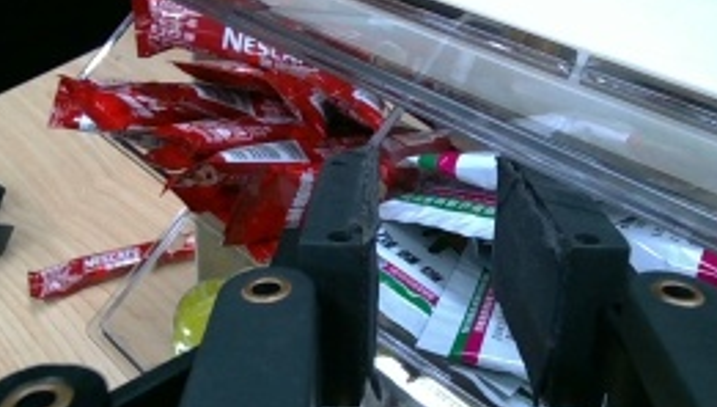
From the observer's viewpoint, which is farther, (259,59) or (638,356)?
(259,59)

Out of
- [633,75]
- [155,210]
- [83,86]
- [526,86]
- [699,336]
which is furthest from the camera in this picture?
[155,210]

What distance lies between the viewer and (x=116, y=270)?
0.433m

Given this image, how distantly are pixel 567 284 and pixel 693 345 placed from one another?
0.017 m

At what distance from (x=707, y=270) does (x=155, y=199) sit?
430mm

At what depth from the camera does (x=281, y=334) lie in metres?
0.065

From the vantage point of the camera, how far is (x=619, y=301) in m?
0.075

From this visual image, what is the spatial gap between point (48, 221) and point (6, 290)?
2.57 inches

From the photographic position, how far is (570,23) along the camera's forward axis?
0.166 metres

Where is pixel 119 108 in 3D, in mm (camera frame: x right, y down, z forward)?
(-79, -32, 202)

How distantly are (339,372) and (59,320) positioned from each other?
39.0cm

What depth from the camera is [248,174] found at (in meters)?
0.176

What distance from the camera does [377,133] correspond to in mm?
185

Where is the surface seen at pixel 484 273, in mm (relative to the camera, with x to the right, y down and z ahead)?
(38, 21, 180)

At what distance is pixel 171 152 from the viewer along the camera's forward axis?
193 millimetres

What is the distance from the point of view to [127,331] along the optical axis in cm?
40.3

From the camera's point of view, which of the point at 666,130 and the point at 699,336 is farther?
the point at 666,130

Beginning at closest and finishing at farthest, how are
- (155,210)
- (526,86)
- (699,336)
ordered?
(699,336)
(526,86)
(155,210)

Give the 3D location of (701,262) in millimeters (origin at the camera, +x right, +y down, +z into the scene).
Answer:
(80, 14, 135)

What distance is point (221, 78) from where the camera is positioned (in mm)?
208

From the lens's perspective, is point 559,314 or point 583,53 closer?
point 559,314

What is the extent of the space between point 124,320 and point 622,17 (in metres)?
0.360

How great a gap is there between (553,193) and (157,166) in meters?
0.148
